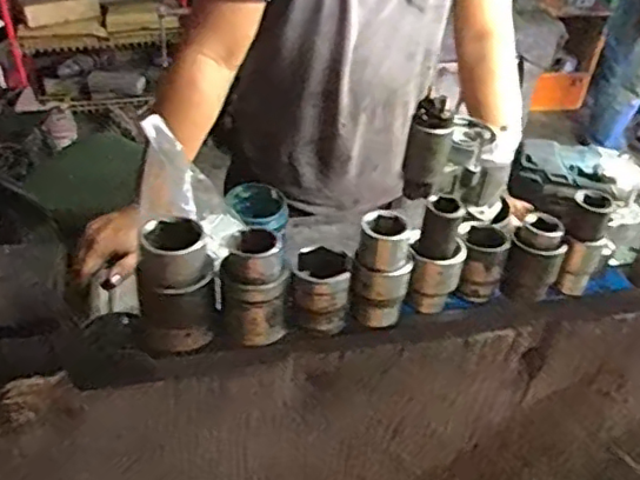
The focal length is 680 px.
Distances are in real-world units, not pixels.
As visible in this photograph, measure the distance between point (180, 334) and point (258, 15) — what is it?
0.734 meters

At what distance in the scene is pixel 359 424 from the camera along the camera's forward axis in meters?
0.421

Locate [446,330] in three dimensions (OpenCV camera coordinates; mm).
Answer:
(72, 51, 386)

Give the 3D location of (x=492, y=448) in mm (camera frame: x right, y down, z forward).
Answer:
(122, 147, 476)

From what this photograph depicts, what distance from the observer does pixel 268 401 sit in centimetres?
38.5

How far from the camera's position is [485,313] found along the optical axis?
1.265 ft

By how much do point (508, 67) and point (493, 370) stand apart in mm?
807

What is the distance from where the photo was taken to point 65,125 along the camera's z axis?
2.750 metres

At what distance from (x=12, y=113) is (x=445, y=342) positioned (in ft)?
8.238

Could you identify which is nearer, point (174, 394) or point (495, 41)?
point (174, 394)

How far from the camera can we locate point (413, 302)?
14.57 inches

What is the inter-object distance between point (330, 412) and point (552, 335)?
0.143 metres

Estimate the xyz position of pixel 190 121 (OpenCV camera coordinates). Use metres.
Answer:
(-0.198, -0.180, 1.026)

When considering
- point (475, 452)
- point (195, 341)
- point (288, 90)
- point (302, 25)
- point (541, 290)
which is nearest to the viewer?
point (195, 341)

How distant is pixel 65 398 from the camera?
35.3 centimetres

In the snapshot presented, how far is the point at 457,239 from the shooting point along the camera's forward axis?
35.6cm

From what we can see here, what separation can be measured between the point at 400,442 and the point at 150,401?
17.1 cm

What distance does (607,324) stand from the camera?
1.366 ft

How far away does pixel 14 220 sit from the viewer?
209.0 centimetres

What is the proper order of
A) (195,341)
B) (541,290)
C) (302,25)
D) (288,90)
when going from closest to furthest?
(195,341)
(541,290)
(302,25)
(288,90)

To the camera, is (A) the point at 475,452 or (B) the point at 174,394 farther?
(A) the point at 475,452

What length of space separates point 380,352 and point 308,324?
0.184 ft

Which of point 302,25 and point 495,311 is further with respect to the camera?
point 302,25
